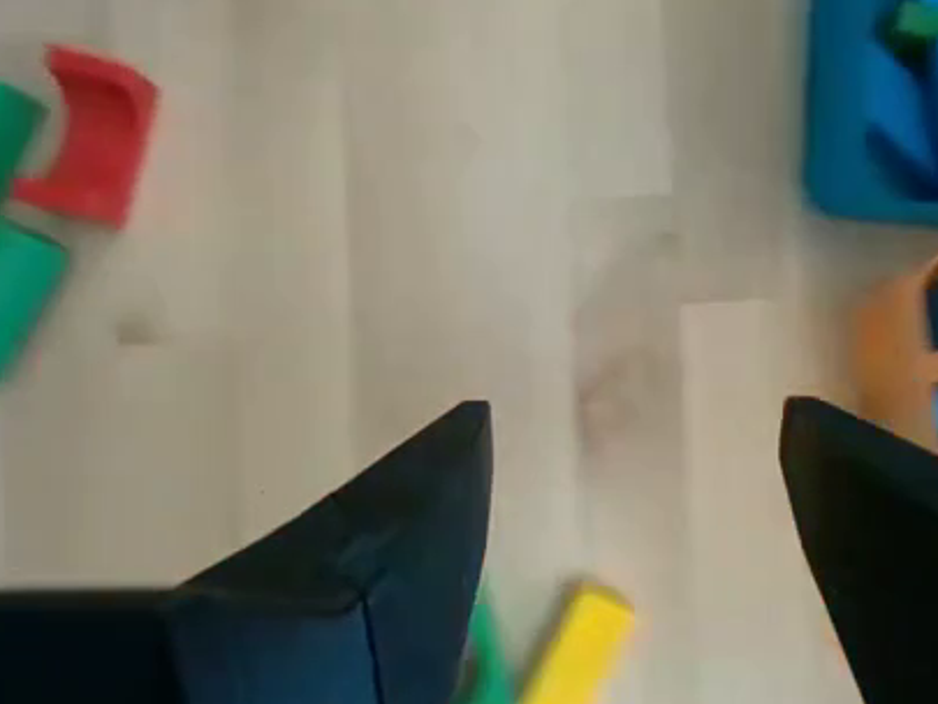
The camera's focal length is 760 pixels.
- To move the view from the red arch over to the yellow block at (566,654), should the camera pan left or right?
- Right
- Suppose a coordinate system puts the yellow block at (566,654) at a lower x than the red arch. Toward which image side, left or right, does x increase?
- Left
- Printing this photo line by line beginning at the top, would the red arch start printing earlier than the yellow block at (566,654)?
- Yes
